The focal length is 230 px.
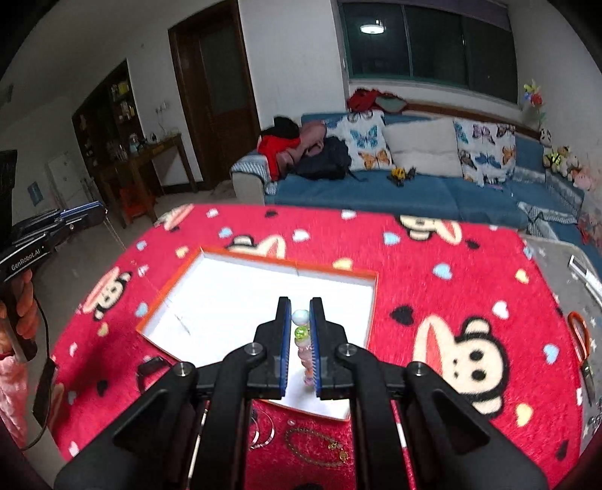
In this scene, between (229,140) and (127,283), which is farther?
(229,140)

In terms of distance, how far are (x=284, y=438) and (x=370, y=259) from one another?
0.919 ft

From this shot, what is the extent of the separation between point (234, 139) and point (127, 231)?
1643 mm

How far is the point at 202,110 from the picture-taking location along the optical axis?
2063 millimetres

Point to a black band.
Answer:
[151,368]

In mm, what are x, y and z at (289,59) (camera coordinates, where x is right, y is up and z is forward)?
(-100, 1543, 1456)

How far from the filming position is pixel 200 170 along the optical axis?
238.5 cm

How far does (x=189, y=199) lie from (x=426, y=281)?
2663 millimetres

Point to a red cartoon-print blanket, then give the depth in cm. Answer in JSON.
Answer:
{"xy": [433, 302], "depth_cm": 27.2}

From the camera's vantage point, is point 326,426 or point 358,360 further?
point 326,426

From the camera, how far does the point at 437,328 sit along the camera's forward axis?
24.2cm

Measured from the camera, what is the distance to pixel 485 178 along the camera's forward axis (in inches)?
48.07

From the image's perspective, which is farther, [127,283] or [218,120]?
[218,120]

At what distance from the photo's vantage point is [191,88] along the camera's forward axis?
5.981 ft

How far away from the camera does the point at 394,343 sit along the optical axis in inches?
9.55

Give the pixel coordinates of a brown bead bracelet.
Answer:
(316, 445)

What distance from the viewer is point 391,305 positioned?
0.936ft

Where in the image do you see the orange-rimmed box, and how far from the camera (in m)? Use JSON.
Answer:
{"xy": [290, 263], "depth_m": 0.334}

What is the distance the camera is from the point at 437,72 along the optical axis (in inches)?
62.90

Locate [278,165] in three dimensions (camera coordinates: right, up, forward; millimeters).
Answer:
(-148, 504, 1380)

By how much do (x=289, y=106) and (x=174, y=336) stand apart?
1.979m

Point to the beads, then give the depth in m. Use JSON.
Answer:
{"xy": [301, 334], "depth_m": 0.119}
